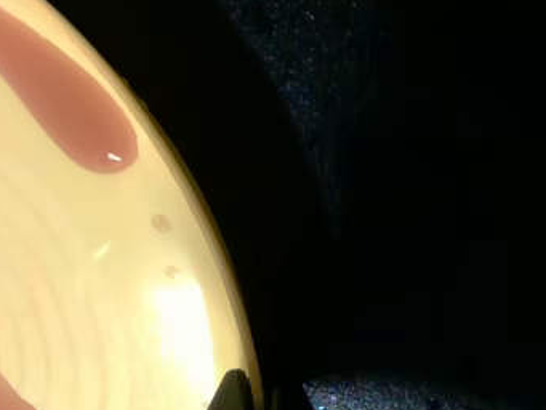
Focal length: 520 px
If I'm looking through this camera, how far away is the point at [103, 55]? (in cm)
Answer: approx. 9.1cm
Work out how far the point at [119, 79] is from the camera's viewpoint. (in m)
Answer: approx. 0.091m
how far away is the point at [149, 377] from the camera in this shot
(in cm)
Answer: approx. 10.2cm
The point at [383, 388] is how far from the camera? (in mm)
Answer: approx. 101mm
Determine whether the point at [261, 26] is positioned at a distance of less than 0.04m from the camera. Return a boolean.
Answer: false
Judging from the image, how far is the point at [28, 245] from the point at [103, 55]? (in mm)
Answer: approx. 41mm
